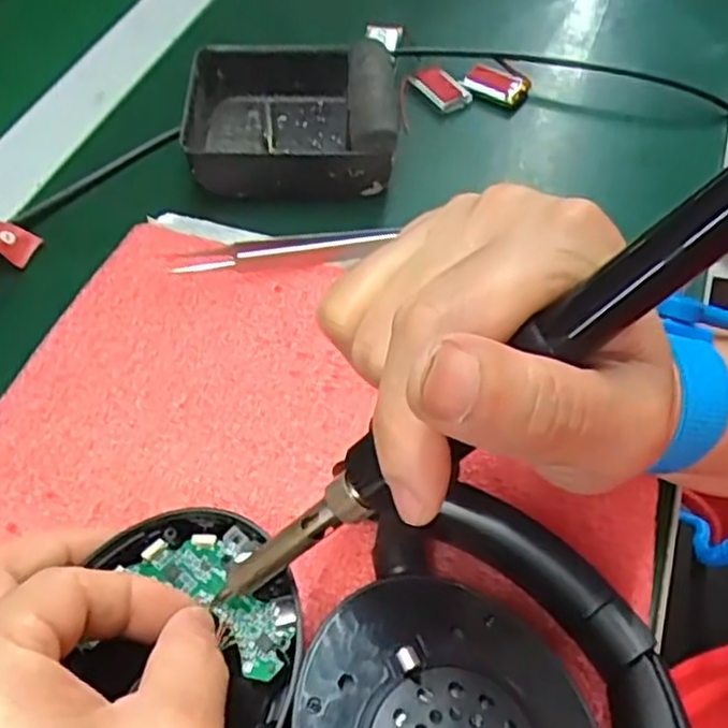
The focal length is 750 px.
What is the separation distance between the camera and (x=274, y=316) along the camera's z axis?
29.6 centimetres

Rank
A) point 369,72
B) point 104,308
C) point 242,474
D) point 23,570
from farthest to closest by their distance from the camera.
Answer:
point 369,72
point 104,308
point 242,474
point 23,570

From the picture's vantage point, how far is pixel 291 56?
0.375m

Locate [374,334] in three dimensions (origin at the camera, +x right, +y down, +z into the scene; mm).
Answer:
(2, -7, 169)

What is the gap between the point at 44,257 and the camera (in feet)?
1.082

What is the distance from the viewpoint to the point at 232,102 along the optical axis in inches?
14.90

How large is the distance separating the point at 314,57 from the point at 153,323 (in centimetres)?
16.8

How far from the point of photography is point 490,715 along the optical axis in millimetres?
185

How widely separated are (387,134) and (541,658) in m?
0.220

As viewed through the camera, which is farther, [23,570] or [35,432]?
[35,432]

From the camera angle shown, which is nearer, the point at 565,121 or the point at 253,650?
the point at 253,650

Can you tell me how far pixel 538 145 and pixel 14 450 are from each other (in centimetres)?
27.3

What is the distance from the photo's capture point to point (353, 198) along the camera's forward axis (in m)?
0.344

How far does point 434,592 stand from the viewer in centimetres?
20.6

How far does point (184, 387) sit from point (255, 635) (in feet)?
0.337

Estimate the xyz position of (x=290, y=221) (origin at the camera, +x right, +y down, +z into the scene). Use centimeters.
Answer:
(-3.3, -6.5, 34.2)

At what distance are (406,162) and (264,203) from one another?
7.2cm

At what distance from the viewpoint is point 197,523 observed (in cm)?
22.5

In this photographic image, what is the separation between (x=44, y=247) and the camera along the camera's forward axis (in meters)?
0.331

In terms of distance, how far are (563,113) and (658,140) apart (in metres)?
0.051

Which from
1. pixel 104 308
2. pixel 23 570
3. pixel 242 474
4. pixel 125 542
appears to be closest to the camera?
pixel 23 570

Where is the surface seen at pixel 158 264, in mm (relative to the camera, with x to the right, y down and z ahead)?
(-85, -41, 311)

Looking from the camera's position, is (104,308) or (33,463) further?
(104,308)
